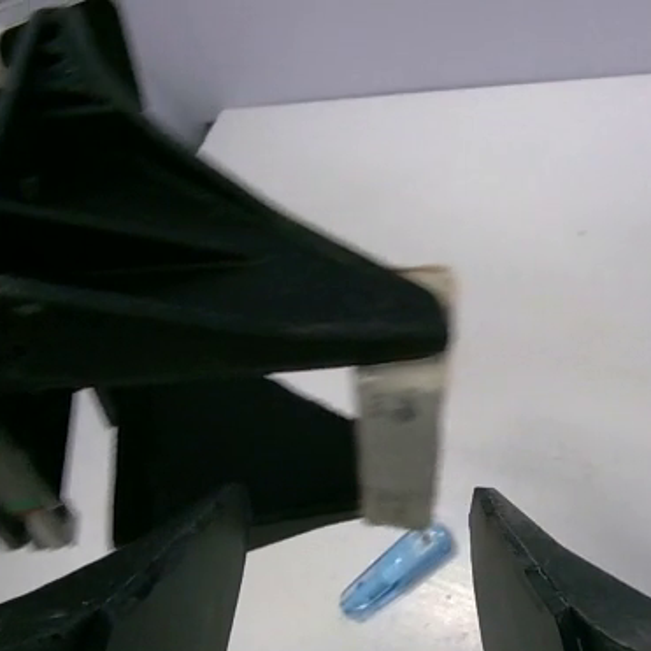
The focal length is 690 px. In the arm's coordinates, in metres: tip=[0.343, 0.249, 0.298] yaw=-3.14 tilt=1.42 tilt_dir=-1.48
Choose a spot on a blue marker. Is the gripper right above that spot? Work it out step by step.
Blue marker: at (420, 551)
Spot straight below the gripper: (378, 519)
Gap right in the image ~ -0.114 m (as if seen from straight overhead; perspective puts the point's pixel right of the landing spot)
Gap up in the image ~ 0.085 m (as if seen from straight overhead; perspective puts the point's pixel below the landing spot)
Image right, in the arm's axes = (cos(yaw), sin(yaw)) = (cos(-3.14), sin(-3.14)) = (-1.000, -0.002)
Image up, in the arm's axes = (-sin(yaw), cos(yaw)) = (0.002, -1.000)
Move = gap right * image right + gap up * image up = -0.114 * (-1.000, -0.002) + 0.085 * (0.002, -1.000) = (0.114, -0.085) m
Target = tip + move = (0.343, 0.249) + (0.114, -0.085) = (0.457, 0.164) m
Length of the move = sqrt(0.114**2 + (-0.085)**2) = 0.142 m
Lined up (within 0.02 m)? 0.142 >= 0.02, so no
